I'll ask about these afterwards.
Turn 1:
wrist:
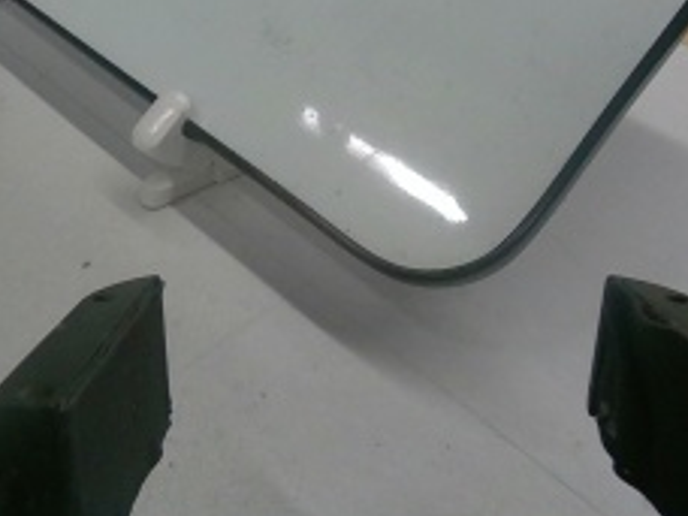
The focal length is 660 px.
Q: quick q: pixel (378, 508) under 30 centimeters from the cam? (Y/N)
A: Y
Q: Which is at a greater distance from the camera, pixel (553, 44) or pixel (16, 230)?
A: Pixel (16, 230)
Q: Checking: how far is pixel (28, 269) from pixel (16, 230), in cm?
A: 1.8 centimeters
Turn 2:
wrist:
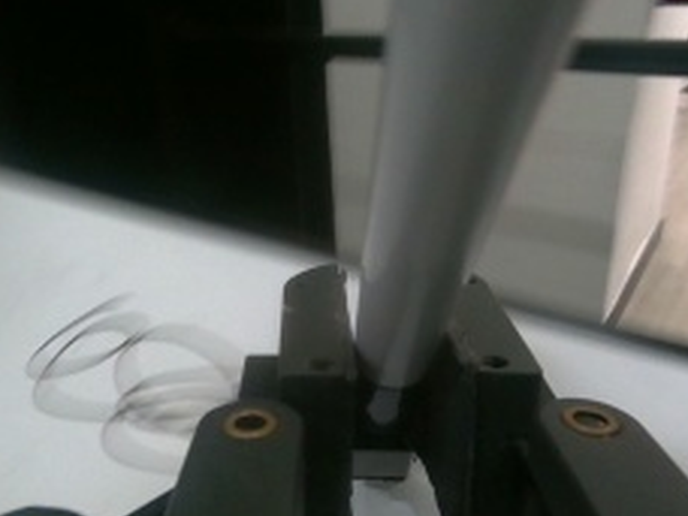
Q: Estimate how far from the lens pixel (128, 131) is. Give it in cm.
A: 125.9 centimeters
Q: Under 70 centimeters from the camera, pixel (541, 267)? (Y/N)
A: N
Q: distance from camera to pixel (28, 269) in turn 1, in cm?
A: 19.8 centimeters
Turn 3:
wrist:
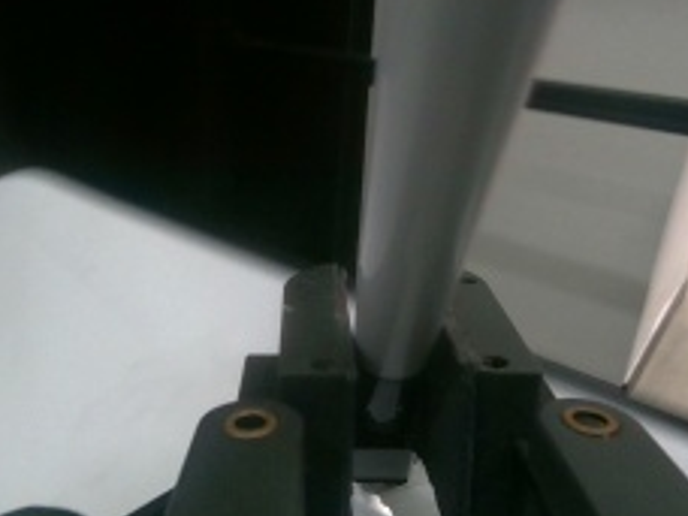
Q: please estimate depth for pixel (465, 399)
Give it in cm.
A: 7.6 centimeters
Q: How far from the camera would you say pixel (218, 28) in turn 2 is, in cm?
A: 119.6 centimeters
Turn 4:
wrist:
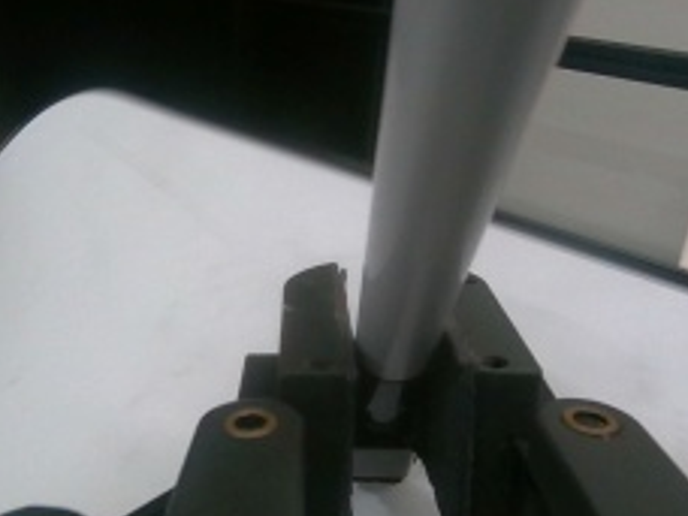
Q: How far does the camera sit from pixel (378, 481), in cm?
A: 9.7 centimeters
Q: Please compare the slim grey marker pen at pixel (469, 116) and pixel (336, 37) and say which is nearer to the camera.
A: The slim grey marker pen at pixel (469, 116)
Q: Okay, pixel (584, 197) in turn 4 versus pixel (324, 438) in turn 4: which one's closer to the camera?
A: Pixel (324, 438) in turn 4
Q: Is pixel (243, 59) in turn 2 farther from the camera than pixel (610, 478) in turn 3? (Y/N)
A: Y
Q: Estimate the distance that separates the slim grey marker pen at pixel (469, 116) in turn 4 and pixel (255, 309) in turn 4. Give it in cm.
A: 10.1 centimeters
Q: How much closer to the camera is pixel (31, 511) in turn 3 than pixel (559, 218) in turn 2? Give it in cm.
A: 154.0 centimeters
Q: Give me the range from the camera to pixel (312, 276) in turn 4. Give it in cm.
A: 10.7 centimeters
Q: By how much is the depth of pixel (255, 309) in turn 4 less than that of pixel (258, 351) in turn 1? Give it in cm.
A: 4.5 centimeters
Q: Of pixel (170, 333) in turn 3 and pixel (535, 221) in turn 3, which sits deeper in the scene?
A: Pixel (535, 221) in turn 3
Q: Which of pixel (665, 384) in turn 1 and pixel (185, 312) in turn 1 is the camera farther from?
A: Pixel (185, 312) in turn 1
